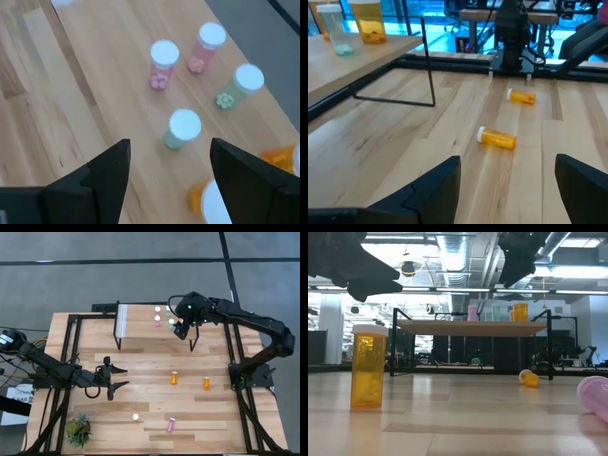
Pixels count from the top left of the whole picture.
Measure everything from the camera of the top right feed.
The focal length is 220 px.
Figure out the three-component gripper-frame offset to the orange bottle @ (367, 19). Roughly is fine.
Travel 20 cm left, 9 cm up and 28 cm forward.

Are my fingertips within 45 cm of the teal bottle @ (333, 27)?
Yes

